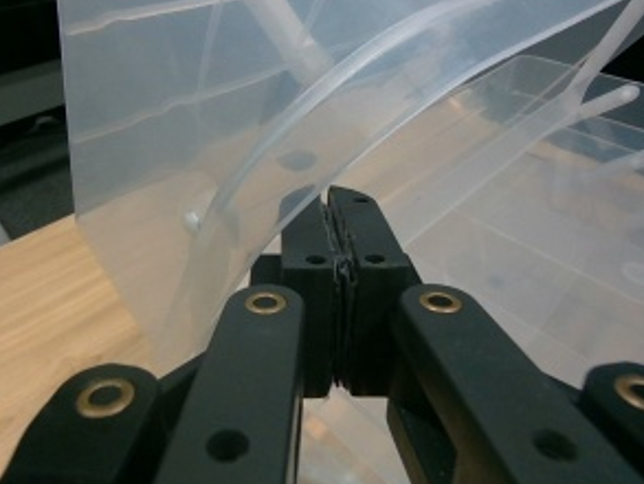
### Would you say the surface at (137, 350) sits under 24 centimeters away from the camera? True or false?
false

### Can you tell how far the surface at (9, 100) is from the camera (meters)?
approx. 1.464 meters

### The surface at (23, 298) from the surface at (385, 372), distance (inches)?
approx. 15.4 inches

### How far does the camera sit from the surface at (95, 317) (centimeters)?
approx. 37.0 centimeters

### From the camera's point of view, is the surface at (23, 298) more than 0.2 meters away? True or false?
true

